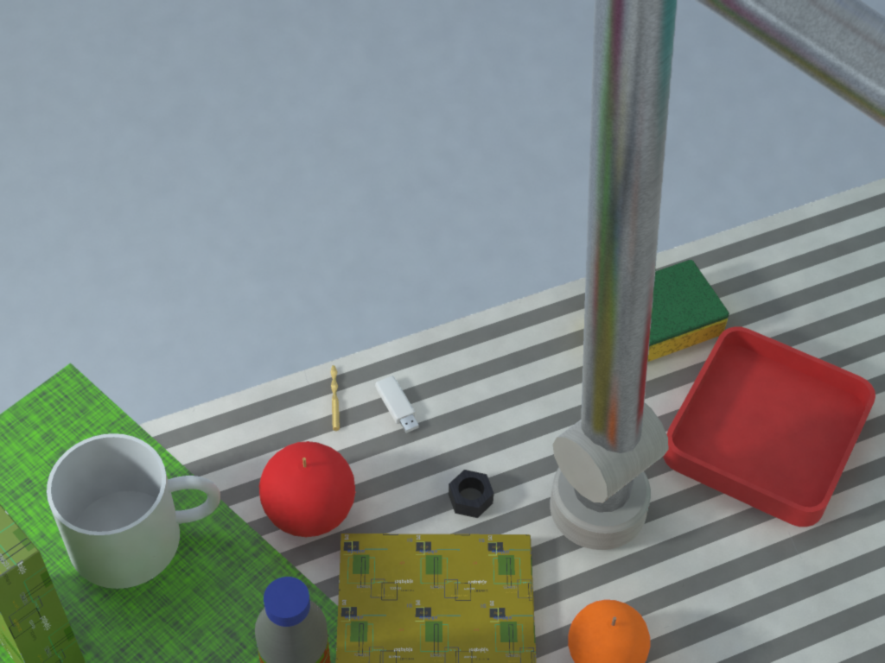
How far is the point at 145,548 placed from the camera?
1.124 meters

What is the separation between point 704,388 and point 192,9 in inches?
75.86

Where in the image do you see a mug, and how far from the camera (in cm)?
[116, 499], 119.8 cm

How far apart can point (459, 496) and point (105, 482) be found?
0.920ft

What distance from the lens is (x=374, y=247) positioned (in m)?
2.579

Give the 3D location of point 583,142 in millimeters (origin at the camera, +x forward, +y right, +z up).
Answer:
(2735, 258, 345)

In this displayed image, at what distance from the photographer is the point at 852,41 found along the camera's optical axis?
0.749 meters

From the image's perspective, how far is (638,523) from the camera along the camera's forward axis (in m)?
1.168

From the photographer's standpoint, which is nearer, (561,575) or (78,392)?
(561,575)

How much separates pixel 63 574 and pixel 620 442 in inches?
17.45

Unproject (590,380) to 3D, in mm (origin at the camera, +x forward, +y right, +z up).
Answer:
(1049, 104, -34)

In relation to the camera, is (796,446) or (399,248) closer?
(796,446)

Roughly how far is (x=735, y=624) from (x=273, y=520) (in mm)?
364

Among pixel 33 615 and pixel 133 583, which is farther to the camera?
pixel 133 583

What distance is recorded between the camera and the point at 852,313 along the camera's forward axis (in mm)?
1329

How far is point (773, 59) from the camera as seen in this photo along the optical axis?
9.437ft

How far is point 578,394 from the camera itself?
4.172ft

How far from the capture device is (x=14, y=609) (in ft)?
3.287
